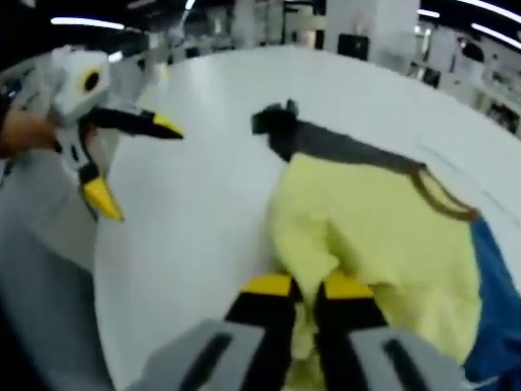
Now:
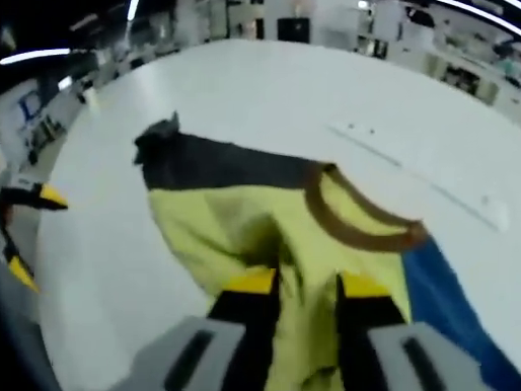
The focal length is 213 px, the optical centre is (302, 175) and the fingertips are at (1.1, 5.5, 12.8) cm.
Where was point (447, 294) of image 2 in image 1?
[496, 259]
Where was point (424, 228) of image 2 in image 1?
[479, 214]
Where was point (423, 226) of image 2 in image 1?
[479, 212]
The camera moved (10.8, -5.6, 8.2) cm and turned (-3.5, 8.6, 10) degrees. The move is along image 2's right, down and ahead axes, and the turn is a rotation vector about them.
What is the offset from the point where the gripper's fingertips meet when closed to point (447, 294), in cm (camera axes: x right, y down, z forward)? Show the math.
In image 1: (496, 259)
Lens distortion: too large to triangulate
Depth by eye: about 13.6 cm
Right of the camera: about 12.9 cm
Down from the camera: about 10.6 cm
Offset = (right, down, depth) - fingertips = (12.9, 10.6, 13.6) - (1.1, 5.5, 12.8) = (11.8, 5.1, 0.8) cm
Between the fingers? no
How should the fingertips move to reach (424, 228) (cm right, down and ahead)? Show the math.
In image 1: (479, 214)
Lens distortion: too large to triangulate
Depth by eye: about 18.6 cm
Right of the camera: about 12.3 cm
Down from the camera: about 5.4 cm
Offset = (right, down, depth) - fingertips = (12.3, 5.4, 18.6) - (1.1, 5.5, 12.8) = (11.2, -0.1, 5.8) cm
Between the fingers? no
